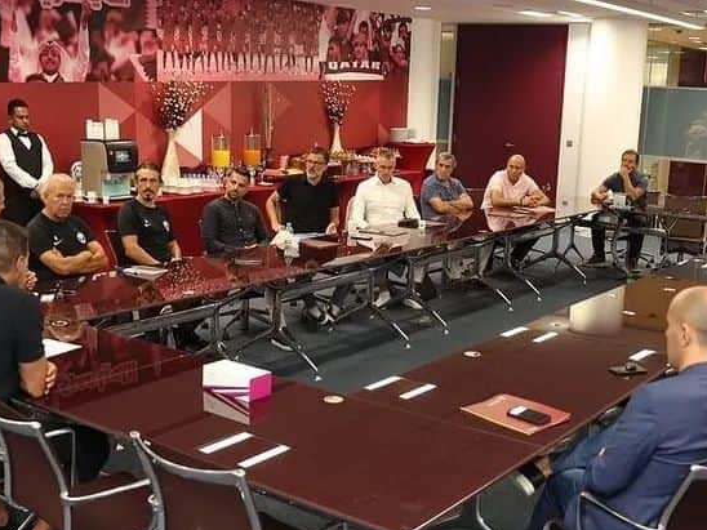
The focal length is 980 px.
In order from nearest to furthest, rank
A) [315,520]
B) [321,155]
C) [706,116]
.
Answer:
[315,520] < [321,155] < [706,116]

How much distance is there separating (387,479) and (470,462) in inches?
11.6

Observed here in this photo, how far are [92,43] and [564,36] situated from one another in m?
6.75

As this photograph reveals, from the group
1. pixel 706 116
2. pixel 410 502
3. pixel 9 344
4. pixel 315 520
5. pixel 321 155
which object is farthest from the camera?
pixel 706 116

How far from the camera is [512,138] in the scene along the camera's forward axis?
1402cm

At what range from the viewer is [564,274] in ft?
31.9

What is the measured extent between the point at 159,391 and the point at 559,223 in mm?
6472

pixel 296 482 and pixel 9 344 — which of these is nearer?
pixel 296 482

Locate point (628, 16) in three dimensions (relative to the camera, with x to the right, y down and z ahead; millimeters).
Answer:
(3329, -3003, 11858)

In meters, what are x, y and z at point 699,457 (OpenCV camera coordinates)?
(1.03, 0.57, 2.84)

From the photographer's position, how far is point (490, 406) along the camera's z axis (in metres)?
3.51

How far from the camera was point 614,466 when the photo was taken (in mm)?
2890

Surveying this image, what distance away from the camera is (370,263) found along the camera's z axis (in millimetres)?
6682

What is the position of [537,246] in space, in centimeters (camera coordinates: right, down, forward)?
(211, -21, 1119)

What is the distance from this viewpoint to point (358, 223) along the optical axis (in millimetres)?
7834

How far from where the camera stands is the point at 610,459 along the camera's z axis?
2.90m

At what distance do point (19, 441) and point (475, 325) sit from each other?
16.5ft

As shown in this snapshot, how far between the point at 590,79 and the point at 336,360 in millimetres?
7741

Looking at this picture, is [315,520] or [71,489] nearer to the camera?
[71,489]

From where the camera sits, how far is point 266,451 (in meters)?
3.05

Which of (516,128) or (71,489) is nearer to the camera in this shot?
(71,489)

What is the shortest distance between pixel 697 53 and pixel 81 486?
11443 millimetres

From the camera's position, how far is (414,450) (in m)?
3.09
